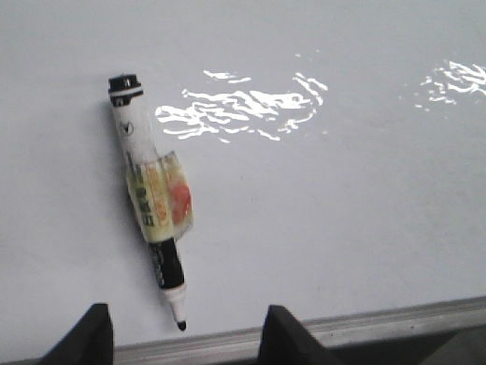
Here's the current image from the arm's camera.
1. How far from the tips of my gripper is the whiteboard marker in m? Leave out the unit.
0.106
